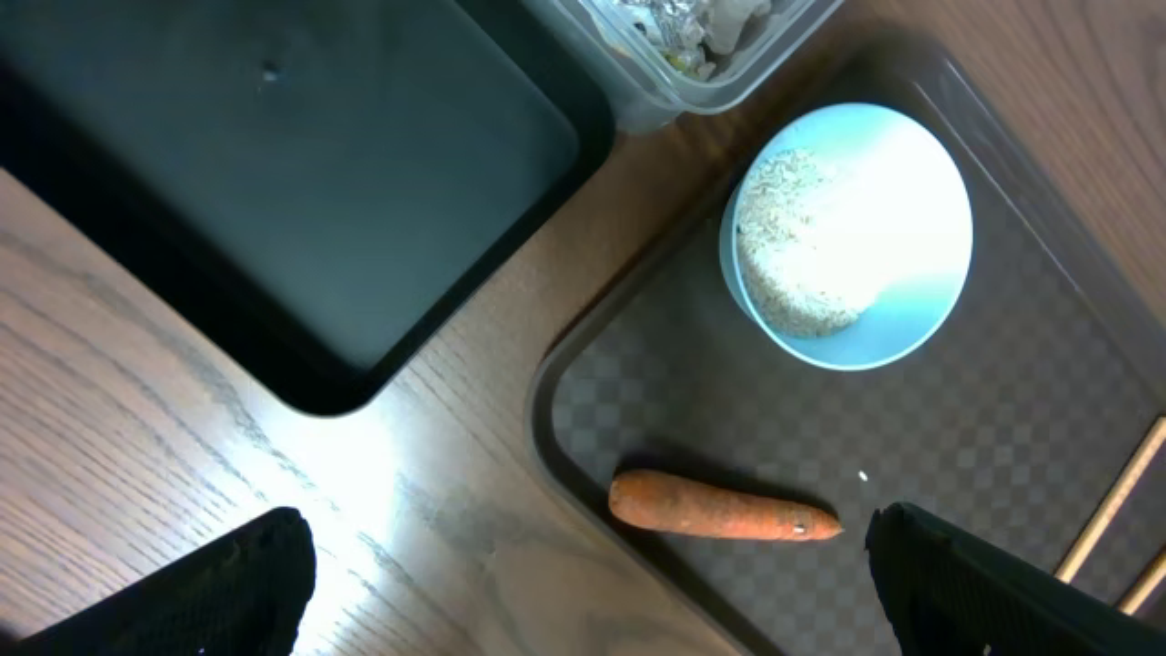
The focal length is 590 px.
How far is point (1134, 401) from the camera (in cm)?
35.3
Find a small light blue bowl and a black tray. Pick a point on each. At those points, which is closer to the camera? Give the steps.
Small light blue bowl: at (848, 230), depth ≈ 30.3 cm
Black tray: at (274, 164), depth ≈ 26.6 cm
Comparison: 26.6 < 30.3
Answer: black tray
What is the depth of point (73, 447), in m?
0.265
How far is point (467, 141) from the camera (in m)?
0.278
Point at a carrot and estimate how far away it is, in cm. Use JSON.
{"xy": [718, 507], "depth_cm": 29.0}
